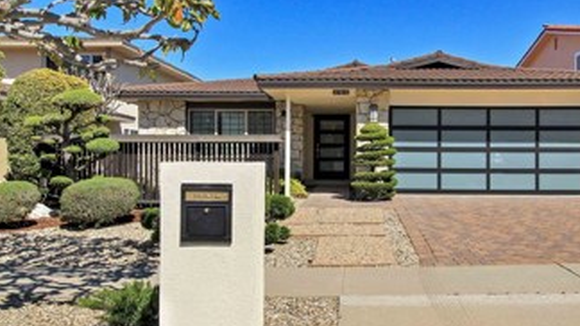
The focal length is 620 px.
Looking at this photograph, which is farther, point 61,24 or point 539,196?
point 539,196

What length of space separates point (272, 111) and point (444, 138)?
529 cm

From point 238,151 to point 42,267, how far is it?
6315 mm

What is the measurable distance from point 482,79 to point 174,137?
24.5 feet

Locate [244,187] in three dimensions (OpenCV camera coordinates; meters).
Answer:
(-0.28, 0.15, 3.91)

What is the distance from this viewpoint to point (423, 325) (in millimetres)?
5391

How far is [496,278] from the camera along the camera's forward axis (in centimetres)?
692

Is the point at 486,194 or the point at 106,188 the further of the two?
the point at 486,194

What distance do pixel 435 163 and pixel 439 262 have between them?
860 cm

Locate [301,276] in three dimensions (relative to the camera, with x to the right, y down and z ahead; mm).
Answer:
(147, 1342, 7313)

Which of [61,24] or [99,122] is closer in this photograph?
[61,24]

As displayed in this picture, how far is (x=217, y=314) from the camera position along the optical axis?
393cm

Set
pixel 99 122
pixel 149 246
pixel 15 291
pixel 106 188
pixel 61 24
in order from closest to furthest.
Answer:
pixel 61 24
pixel 15 291
pixel 149 246
pixel 106 188
pixel 99 122

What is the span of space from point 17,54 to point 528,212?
2147cm

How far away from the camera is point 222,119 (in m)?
18.9

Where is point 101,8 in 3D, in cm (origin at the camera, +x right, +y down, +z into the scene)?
(-180, -149, 615)

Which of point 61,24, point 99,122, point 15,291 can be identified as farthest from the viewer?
point 99,122

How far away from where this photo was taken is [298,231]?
1028 centimetres

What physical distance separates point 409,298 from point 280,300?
1.31m

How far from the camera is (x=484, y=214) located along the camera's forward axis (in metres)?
12.1

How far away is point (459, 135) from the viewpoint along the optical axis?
1612 cm

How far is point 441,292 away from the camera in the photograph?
6.40 m

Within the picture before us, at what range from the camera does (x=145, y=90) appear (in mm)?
18158
